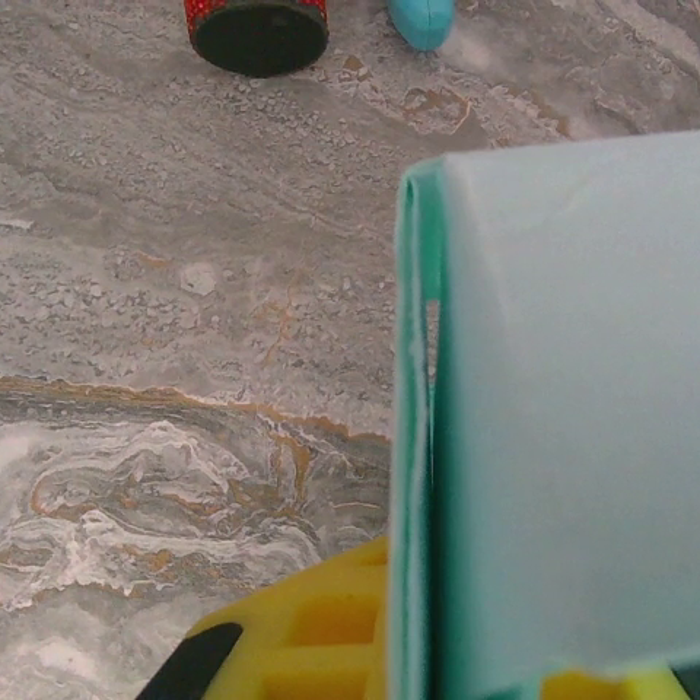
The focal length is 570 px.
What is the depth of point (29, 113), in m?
0.169
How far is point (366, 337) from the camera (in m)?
0.182
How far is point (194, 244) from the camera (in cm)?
17.5
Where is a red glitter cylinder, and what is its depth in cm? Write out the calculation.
Pixel: (248, 37)
Endpoints: (190, 38), (327, 38)
Size in the image = 327 - 190 = 137 px
Real size ≈ 3.7 cm
Distance = focal length · real size / size in the image = 570 · 3.7 / 137 = 15.4 cm
